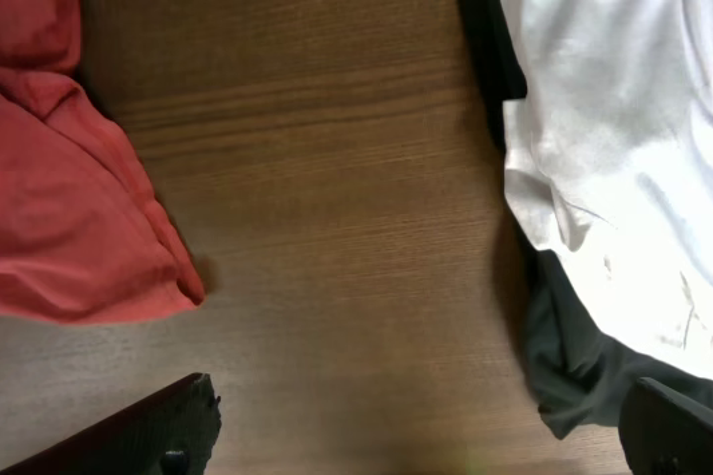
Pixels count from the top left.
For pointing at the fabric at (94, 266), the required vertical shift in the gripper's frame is down.
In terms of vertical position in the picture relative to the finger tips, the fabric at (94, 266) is further up.
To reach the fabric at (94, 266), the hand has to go left.
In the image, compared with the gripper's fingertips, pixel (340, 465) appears lower.
